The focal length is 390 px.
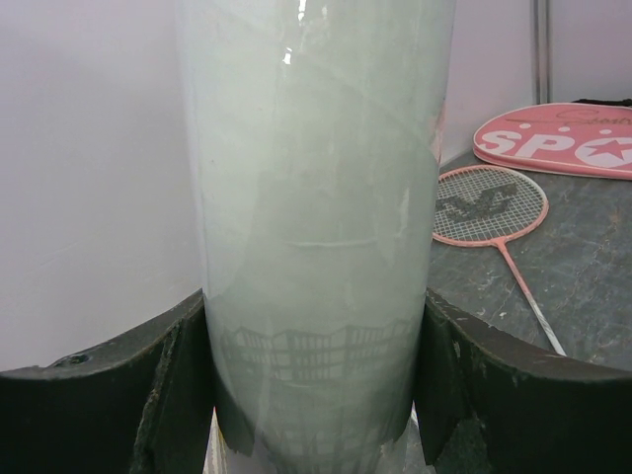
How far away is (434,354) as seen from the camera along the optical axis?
0.327 ft

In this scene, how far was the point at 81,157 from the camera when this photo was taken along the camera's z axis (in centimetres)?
54.2

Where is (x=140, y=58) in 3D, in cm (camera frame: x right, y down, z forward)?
(-24.8, -24.7, 52.5)

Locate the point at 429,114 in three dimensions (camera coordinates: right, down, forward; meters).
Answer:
(0.024, -0.027, 0.085)

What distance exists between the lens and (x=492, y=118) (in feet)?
2.80

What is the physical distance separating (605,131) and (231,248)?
813 millimetres

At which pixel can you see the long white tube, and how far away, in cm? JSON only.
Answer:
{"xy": [316, 149], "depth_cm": 7.8}

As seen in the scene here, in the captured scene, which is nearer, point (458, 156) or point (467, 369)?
point (467, 369)

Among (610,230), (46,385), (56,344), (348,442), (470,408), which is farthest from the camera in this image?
(56,344)

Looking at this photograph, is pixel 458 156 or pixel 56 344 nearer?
pixel 56 344

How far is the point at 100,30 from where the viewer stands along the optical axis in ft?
1.62

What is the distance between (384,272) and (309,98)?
42mm

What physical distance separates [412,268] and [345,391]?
0.116 ft

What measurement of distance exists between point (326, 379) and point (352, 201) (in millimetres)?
45

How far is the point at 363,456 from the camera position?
4.18 inches

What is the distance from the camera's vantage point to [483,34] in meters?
0.76

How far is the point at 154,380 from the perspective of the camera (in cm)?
8.0

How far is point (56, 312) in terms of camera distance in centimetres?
61.3
